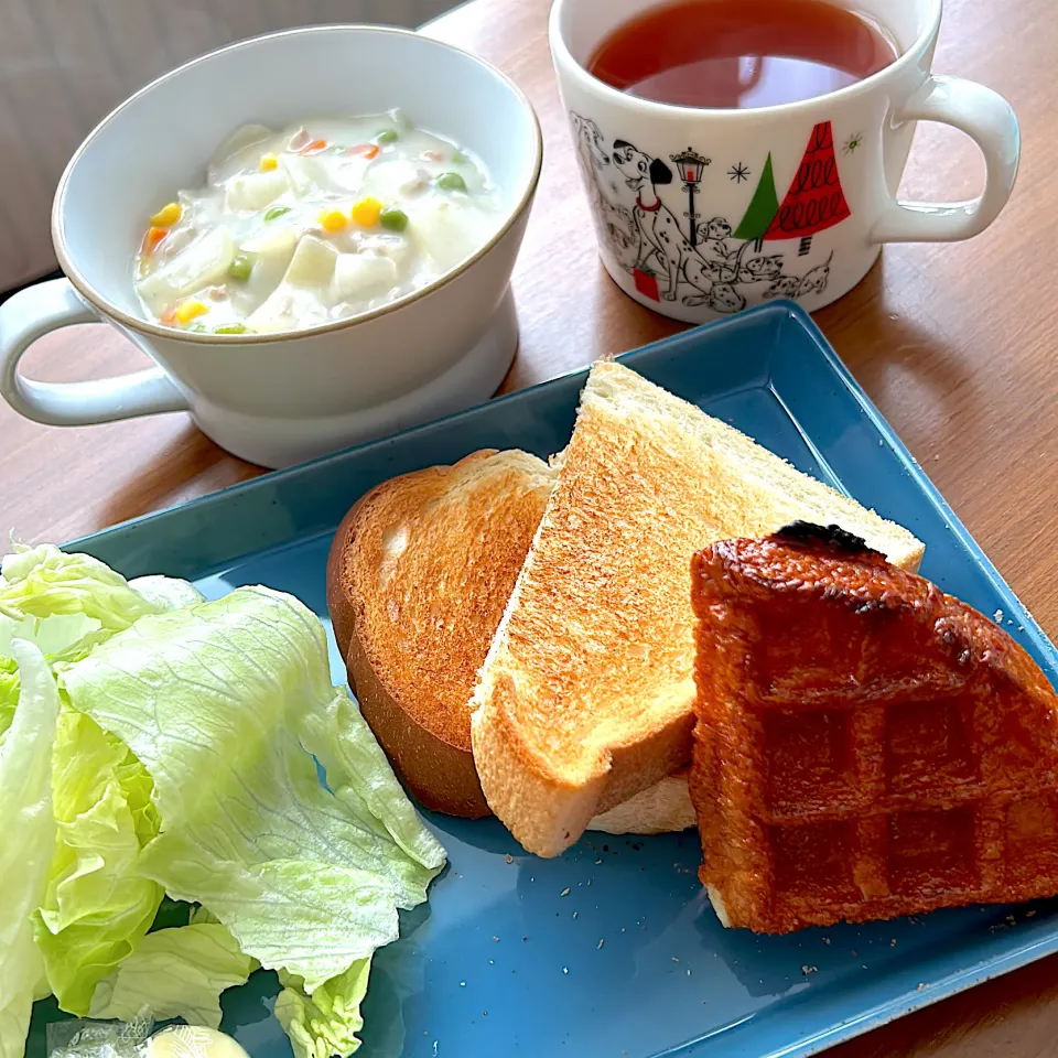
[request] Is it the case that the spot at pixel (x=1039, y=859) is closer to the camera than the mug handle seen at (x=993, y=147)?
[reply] yes
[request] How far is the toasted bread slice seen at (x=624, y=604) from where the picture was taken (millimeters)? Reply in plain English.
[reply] Approximately 412 millimeters.
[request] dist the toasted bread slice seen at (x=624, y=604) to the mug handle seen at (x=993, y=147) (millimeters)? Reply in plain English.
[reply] Roughly 153 millimeters.
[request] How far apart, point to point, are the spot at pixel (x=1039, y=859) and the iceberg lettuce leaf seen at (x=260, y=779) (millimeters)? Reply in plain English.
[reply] Roughly 174 millimeters in a straight line.
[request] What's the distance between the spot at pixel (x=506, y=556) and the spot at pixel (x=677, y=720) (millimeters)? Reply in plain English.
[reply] It comes to 73 millimeters.
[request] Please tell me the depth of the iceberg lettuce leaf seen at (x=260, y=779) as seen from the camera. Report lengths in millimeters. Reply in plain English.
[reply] About 405 millimeters.
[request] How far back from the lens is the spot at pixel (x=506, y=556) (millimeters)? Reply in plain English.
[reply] 437 millimeters or so.
